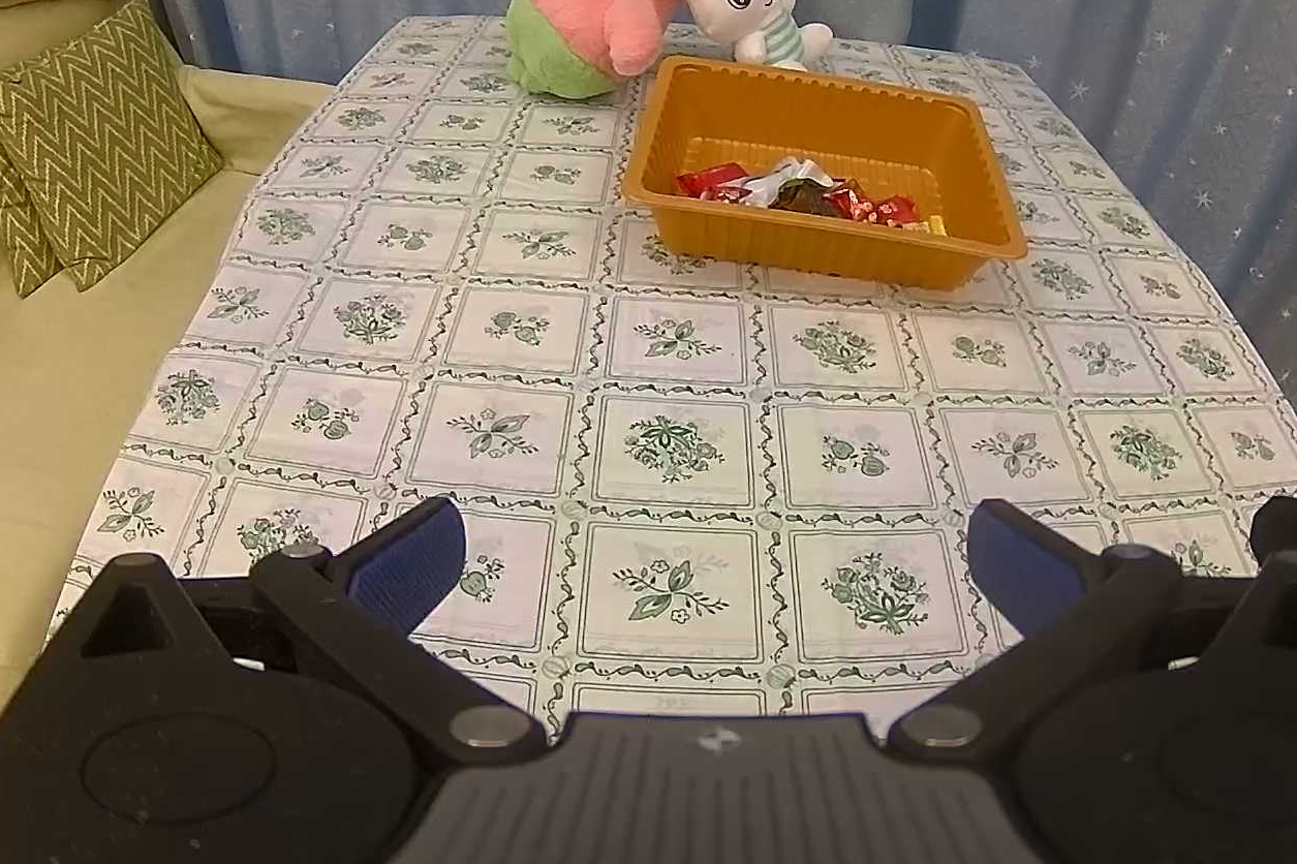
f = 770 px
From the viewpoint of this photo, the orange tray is 25 inches away.
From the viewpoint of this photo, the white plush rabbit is 26 inches away.
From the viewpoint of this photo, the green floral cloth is 16 inches away.
